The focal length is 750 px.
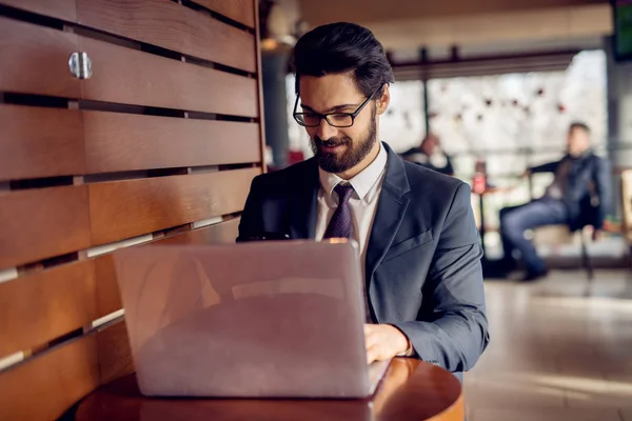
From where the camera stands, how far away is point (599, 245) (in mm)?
8375

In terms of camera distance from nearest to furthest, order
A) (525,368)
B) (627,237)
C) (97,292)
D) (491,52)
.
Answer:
(97,292) < (525,368) < (627,237) < (491,52)

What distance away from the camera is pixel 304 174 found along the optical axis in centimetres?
207

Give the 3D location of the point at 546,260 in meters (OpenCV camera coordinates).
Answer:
(2.39, 0.52, 7.76)

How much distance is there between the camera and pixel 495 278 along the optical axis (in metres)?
7.37

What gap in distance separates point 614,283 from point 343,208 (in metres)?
5.52

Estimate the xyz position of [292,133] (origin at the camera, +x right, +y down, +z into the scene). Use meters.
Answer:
(-0.34, -1.11, 10.70)

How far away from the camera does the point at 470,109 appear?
1017cm

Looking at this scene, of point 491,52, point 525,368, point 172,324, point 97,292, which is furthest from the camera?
point 491,52

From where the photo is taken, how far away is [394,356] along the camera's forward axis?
1.58 meters

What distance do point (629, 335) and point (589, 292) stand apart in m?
1.45

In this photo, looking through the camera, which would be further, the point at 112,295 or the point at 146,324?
the point at 112,295

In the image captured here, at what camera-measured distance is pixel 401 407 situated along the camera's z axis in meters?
1.30

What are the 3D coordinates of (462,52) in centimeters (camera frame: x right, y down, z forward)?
(218, -236, 1109)

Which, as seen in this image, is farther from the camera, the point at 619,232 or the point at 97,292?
the point at 619,232

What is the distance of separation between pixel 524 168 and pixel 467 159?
2.30ft

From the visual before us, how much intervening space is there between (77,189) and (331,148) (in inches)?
25.4

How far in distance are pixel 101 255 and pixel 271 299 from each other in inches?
23.9

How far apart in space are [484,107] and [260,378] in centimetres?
925

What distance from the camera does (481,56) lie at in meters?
9.00

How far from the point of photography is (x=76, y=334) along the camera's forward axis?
5.31 feet

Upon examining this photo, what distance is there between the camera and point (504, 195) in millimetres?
8227

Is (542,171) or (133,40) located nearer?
(133,40)
